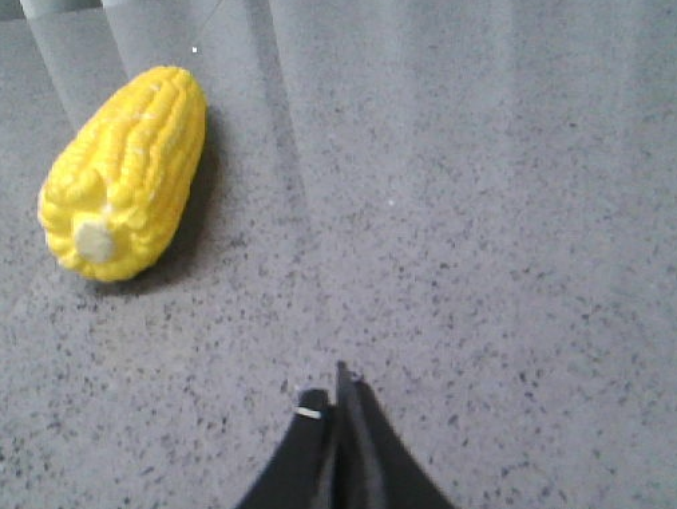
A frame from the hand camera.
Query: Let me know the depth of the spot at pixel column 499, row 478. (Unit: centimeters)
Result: 16.5 cm
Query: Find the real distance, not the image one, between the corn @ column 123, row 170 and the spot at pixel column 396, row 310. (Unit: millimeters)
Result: 109 mm
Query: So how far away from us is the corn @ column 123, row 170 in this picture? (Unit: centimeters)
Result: 23.5 cm
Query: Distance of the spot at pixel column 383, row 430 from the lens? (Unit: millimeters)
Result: 95 mm
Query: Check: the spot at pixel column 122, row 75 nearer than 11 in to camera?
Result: no
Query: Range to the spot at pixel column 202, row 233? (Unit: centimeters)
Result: 28.2 cm
